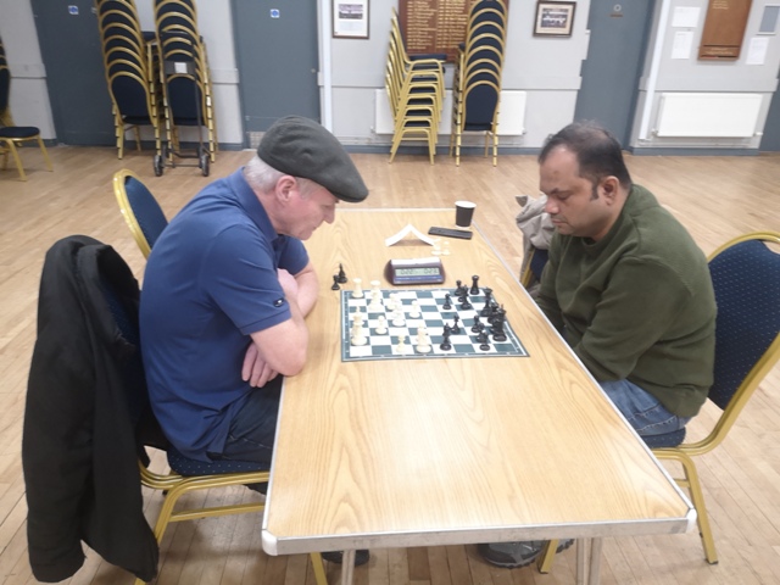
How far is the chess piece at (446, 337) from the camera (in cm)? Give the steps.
Endpoints: (446, 324), (446, 351)
Actual span ≈ 7.2 cm
Apparent span = 351 - 324 = 27 px
Focal length ≈ 610 px
Depth = focal length × actual span / apparent span = 610 × 7.2 / 27 = 162.7 cm
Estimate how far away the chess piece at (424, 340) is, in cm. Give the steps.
Endpoints: (422, 327), (422, 353)
Actual span ≈ 7.1 cm
Apparent span = 353 - 327 = 26 px
Depth = focal length × actual span / apparent span = 610 × 7.1 / 26 = 166.6 cm
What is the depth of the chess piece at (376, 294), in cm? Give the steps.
Endpoints: (376, 280), (376, 312)
Actual span ≈ 9.8 cm
Apparent span = 312 - 280 = 32 px
Depth = focal length × actual span / apparent span = 610 × 9.8 / 32 = 186.8 cm
